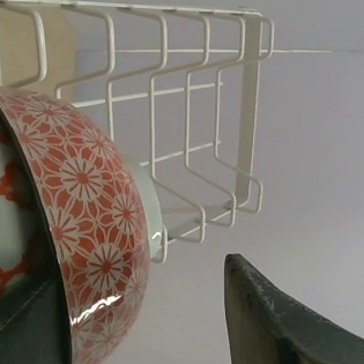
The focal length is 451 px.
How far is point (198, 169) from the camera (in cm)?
63.8
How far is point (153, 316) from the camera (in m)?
0.62
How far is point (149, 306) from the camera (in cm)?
61.9
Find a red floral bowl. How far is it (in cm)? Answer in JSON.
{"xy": [89, 208], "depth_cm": 13.0}
